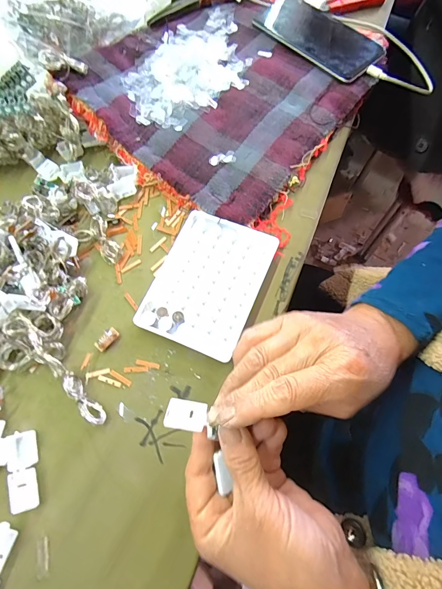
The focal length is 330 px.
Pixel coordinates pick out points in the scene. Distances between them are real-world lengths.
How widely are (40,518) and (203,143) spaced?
377mm

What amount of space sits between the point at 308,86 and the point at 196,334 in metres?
0.320

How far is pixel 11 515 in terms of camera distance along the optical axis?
25.0cm

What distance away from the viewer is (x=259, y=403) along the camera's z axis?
195 mm

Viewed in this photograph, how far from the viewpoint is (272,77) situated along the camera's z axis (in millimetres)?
400

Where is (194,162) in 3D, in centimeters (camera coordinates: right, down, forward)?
(-2.8, -14.1, 35.9)

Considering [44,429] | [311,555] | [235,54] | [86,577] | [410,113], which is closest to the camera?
[311,555]

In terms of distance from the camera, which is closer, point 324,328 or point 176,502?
point 324,328

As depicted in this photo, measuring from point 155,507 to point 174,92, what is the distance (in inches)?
16.56

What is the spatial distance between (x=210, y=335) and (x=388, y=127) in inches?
23.76

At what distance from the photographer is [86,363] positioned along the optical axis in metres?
0.298

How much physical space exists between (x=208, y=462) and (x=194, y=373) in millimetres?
81

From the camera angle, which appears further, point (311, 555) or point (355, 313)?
point (355, 313)

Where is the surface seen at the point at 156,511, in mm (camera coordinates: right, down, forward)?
(-50, 168, 259)

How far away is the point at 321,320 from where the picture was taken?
0.228m

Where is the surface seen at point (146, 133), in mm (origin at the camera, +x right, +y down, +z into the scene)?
(-83, -180, 374)

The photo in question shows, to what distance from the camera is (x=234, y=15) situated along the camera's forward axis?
0.446 meters

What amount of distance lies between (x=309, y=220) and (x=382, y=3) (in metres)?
0.380

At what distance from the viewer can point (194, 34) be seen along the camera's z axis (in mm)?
433

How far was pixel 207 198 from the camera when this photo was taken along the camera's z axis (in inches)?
13.51

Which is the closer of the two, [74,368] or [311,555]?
[311,555]

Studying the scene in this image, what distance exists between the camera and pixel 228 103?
0.392m

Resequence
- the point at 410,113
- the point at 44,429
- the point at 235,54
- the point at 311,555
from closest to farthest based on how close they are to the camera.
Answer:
the point at 311,555
the point at 44,429
the point at 235,54
the point at 410,113
